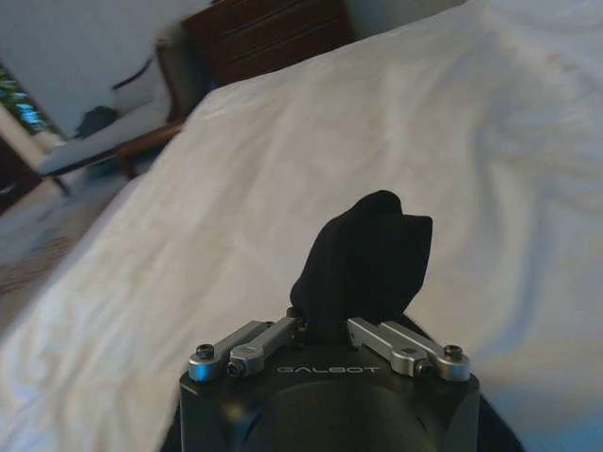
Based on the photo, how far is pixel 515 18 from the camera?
876mm

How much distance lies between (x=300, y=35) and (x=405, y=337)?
9.555 feet

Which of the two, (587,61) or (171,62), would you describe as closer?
(587,61)

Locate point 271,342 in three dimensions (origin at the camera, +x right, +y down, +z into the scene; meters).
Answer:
(-0.012, 0.047, 0.148)

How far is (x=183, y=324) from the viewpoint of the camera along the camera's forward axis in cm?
53.1

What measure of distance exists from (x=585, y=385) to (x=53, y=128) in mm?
4816

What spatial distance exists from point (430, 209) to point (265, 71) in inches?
105.39

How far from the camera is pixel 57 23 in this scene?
10.725ft

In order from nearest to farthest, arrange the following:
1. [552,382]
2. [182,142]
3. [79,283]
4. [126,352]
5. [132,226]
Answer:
[552,382] → [126,352] → [79,283] → [132,226] → [182,142]

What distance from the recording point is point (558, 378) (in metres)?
0.305

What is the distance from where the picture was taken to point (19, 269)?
2.627 m

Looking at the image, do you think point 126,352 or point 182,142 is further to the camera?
point 182,142

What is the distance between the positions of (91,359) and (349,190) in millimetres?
479

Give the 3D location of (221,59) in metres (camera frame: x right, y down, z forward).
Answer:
(-0.614, -1.294, 2.856)

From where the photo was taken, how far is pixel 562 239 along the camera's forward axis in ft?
1.325

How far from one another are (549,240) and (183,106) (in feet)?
9.617

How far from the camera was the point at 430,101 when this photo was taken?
69.6 centimetres

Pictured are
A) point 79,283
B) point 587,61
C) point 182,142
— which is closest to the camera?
point 587,61

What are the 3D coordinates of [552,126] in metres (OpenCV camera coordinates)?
(0.379, -0.151, 0.560)

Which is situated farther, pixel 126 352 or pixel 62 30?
pixel 62 30

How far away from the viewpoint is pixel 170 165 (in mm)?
1091

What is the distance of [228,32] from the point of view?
272.8cm

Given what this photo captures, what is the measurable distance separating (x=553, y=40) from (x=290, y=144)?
54.2 centimetres
